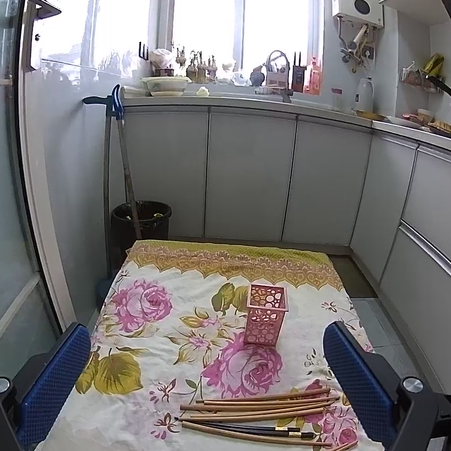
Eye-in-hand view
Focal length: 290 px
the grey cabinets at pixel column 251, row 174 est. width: 401 mm.
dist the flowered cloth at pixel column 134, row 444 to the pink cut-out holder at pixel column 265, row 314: 325 mm.
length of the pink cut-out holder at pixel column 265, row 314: 128 mm.
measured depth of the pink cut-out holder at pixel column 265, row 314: 516 mm.
